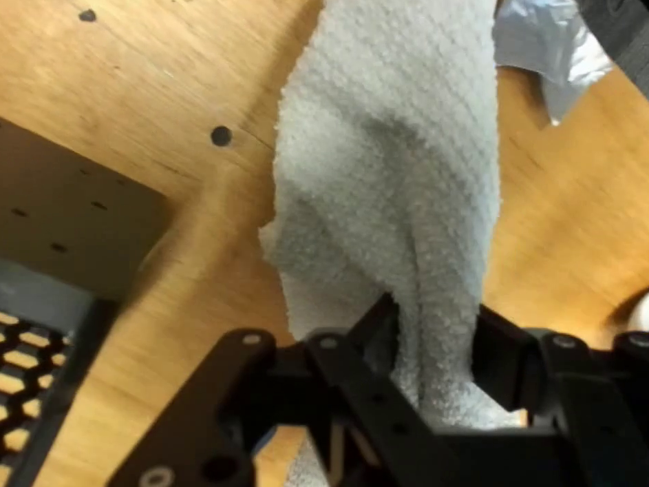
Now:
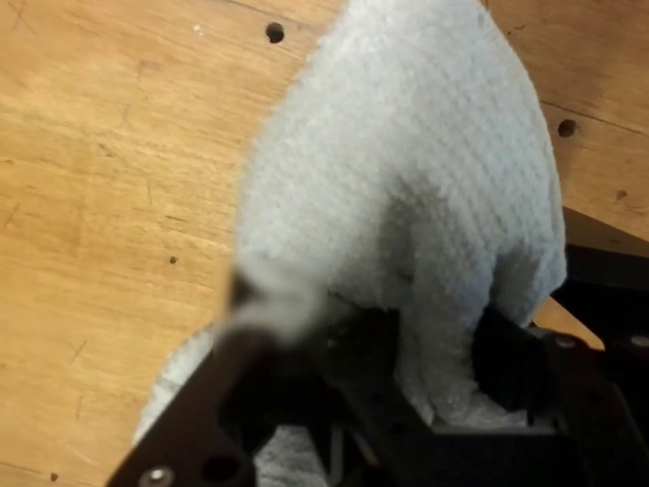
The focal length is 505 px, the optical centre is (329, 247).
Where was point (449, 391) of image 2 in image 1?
moved
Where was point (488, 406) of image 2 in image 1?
moved
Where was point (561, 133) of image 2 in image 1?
[215, 140]
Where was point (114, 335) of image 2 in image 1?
out of view
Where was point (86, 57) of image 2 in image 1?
out of view
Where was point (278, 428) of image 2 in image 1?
on the gripper
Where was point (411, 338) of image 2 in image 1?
moved
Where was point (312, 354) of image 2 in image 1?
on the gripper
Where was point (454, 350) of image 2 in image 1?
moved
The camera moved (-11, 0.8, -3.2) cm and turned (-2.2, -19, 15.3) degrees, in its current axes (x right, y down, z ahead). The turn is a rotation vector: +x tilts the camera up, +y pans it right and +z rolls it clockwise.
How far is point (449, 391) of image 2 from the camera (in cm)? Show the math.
Same point in image 1: it moved, so can't triangulate
Depth ≈ 14.3 cm
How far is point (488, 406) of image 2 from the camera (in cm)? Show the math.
Same point in image 1: it moved, so can't triangulate
Depth ≈ 13.8 cm
